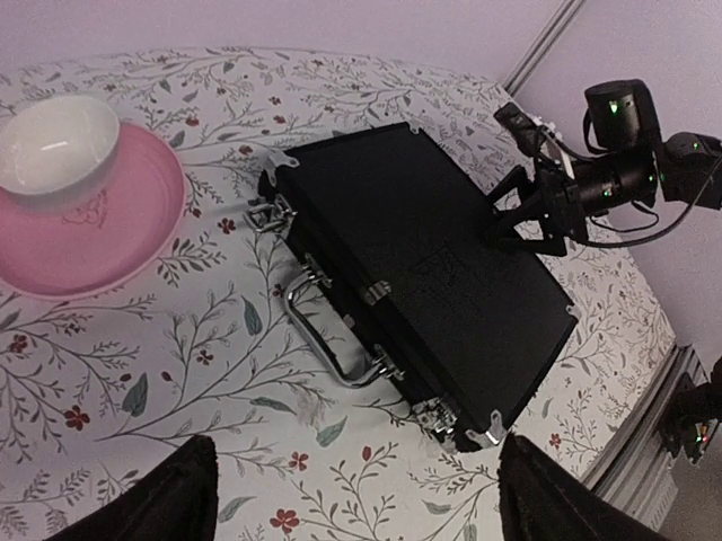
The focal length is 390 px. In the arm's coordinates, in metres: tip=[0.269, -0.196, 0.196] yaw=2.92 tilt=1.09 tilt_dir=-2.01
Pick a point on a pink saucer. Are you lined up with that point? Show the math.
Pink saucer: pixel (76, 254)
Where the gripper would land if lowered straight down: (259, 478)
Offset right in the picture ~ -0.176 m
Offset up in the picture ~ 0.142 m
Picture right, in the arm's axes = (cos(yaw), sin(yaw)) = (cos(2.92), sin(2.92)) = (-0.976, 0.220)
Picture up, in the arm's axes = (-sin(yaw), cos(yaw)) = (-0.220, -0.976)
Move = offset right * picture right + offset up * picture up = -0.176 * (-0.976, 0.220) + 0.142 * (-0.220, -0.976) = (0.141, -0.177) m
Target = tip + move = (0.269, -0.196) + (0.141, -0.177) = (0.410, -0.373) m
Length of the move = sqrt(0.141**2 + (-0.177)**2) = 0.226 m
Lined up (within 0.02 m)? 0.226 >= 0.02, so no
